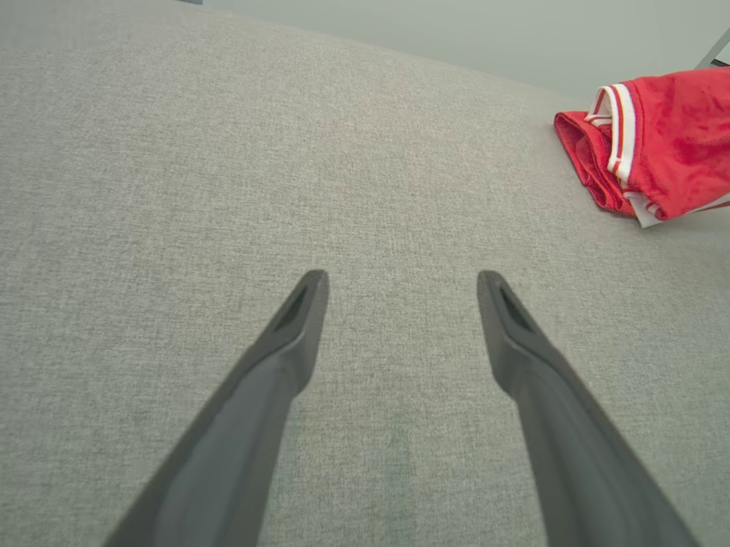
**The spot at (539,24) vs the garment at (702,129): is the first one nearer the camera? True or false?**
false

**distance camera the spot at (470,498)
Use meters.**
roughly 0.162 m

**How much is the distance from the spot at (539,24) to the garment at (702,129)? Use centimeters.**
roughly 46.9 cm

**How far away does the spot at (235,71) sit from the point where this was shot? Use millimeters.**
roughly 267 mm

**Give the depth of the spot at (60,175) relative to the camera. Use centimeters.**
roughly 18.8 cm

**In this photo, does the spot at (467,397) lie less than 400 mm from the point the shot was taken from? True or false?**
true

